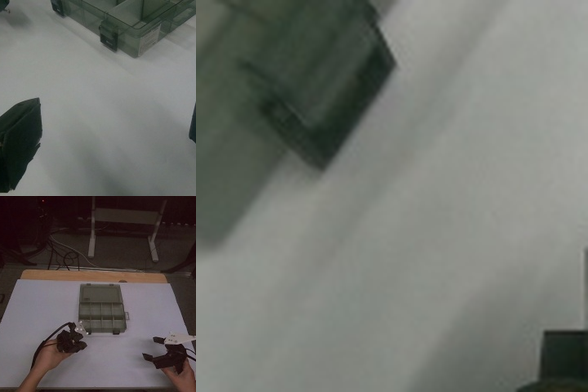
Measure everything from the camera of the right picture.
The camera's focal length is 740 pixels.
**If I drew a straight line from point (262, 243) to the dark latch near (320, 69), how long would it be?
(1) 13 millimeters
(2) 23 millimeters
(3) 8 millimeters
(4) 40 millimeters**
4

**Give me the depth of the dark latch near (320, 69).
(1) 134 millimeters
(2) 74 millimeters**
1

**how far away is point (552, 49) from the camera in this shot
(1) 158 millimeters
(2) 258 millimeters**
1

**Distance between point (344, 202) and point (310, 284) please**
17 millimeters

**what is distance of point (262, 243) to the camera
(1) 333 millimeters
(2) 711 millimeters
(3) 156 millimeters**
3

